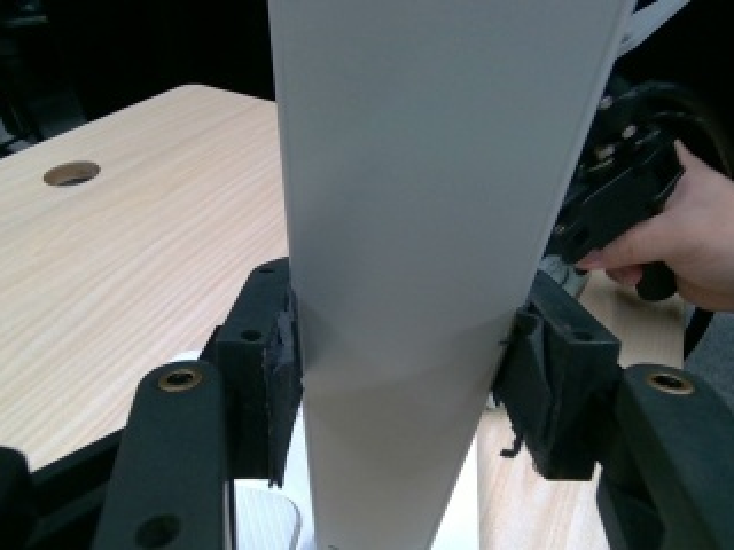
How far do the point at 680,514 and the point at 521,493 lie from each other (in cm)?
21.0

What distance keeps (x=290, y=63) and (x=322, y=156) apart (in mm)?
13

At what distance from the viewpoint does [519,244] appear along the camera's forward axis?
7.9 centimetres

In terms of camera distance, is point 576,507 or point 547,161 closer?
point 547,161

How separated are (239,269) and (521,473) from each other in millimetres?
228

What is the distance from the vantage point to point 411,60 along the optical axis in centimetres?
6.2

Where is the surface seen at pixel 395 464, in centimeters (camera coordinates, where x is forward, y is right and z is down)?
(12.5, 0.7, 4.7)

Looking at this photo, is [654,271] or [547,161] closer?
[547,161]

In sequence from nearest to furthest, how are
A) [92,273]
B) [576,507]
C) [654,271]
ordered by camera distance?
[576,507] < [654,271] < [92,273]

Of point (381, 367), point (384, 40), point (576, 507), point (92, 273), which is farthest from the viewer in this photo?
point (92, 273)

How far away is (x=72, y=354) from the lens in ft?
0.959

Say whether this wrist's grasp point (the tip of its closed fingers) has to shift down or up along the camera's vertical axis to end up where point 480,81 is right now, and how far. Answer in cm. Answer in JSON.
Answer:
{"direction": "up", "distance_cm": 3.2}

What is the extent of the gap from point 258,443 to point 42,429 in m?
0.239

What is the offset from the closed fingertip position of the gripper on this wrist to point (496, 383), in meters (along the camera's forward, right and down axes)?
(-0.012, 0.020, 0.014)

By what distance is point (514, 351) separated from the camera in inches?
3.57

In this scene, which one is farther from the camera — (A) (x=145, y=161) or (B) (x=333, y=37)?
(A) (x=145, y=161)

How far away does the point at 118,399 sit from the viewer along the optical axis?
270mm

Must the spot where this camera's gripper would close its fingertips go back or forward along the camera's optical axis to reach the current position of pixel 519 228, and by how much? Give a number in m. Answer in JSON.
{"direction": "back", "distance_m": 0.037}

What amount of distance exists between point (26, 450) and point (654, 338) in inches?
14.58

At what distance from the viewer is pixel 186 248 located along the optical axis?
37.8cm

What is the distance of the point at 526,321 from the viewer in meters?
0.087

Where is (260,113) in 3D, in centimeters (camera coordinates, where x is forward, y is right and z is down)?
(58.8, -12.7, -19.2)

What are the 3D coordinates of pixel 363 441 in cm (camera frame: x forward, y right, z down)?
(11.8, -0.1, 3.9)

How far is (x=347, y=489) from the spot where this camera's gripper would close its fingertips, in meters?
0.061

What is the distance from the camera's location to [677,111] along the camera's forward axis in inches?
10.45

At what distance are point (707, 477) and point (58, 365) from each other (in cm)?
31.9

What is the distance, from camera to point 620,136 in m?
0.260
